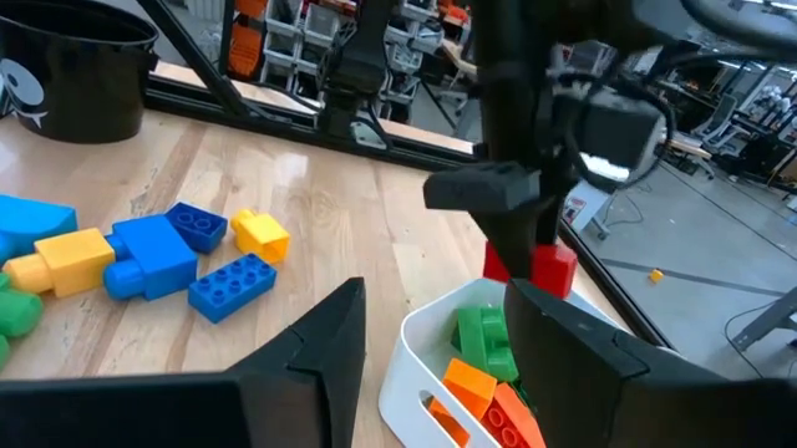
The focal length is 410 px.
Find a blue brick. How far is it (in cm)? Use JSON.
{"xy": [222, 291], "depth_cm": 31.4}
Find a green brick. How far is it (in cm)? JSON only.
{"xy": [20, 304], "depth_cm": 25.0}
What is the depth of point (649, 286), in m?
2.476
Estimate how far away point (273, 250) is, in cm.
37.4
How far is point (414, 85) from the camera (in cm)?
221.2
